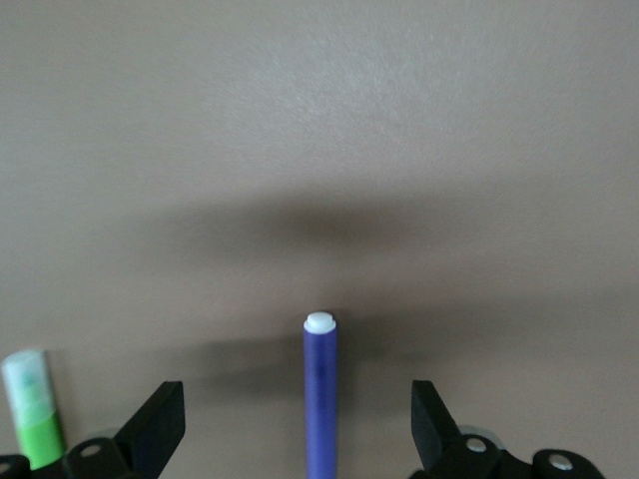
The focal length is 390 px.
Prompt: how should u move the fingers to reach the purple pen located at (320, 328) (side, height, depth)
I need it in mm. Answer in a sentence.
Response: The move is 10 millimetres to the right, 21 millimetres up and 19 millimetres forward.

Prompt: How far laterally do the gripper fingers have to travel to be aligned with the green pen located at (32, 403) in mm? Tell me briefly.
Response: Should be 139 millimetres to the left.

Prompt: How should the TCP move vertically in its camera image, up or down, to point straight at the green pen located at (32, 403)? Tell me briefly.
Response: Down, in the image.

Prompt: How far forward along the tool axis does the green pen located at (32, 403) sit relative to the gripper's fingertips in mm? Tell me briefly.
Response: Approximately 31 millimetres.

